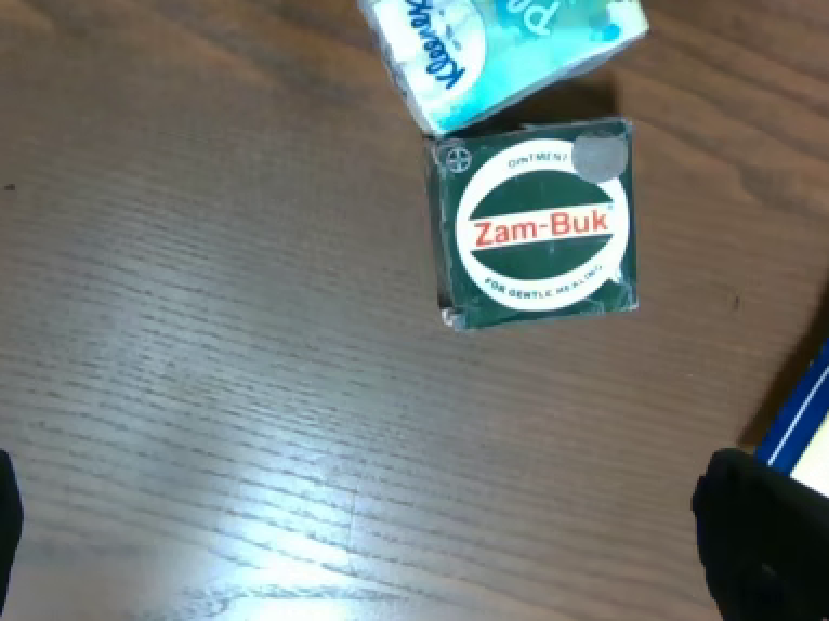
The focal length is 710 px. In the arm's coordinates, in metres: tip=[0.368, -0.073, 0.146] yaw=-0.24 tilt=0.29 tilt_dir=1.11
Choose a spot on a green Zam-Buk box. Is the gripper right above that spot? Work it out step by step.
Green Zam-Buk box: pixel (531, 206)
Going straight down, the gripper lands at: (321, 263)
Error right in the image ≈ 0.065 m
Error up in the image ≈ 0.023 m
Image right, in the arm's axes = (cos(yaw), sin(yaw)) = (cos(-0.24), sin(-0.24)) = (0.971, -0.238)
Image up, in the arm's axes = (-sin(yaw), cos(yaw)) = (0.238, 0.971)
Move = error right × image right + error up × image up = 0.065 × (0.971, -0.238) + 0.023 × (0.238, 0.971) = (0.069, 0.007) m
New position = tip + move = (0.368, -0.073) + (0.069, 0.007) = (0.437, -0.066) m
Distance to move = √(0.069² + 0.007²) = 0.069 m
Lined up (within 0.02 m)? 0.069 ≥ 0.02, so no
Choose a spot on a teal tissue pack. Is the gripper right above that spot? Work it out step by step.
Teal tissue pack: pixel (503, 7)
Going straight down, the gripper lands at: (321, 263)
Error right in the image ≈ 0.051 m
Error up in the image ≈ 0.081 m
Image right, in the arm's axes = (cos(yaw), sin(yaw)) = (cos(-0.24), sin(-0.24)) = (0.971, -0.238)
Image up, in the arm's axes = (-sin(yaw), cos(yaw)) = (0.238, 0.971)
Move = error right × image right + error up × image up = 0.051 × (0.971, -0.238) + 0.081 × (0.238, 0.971) = (0.069, 0.067) m
New position = tip + move = (0.368, -0.073) + (0.069, 0.067) = (0.437, -0.006) m
Distance to move = √(0.069² + 0.067²) = 0.096 m
Lined up (within 0.02 m)? 0.096 ≥ 0.02, so no
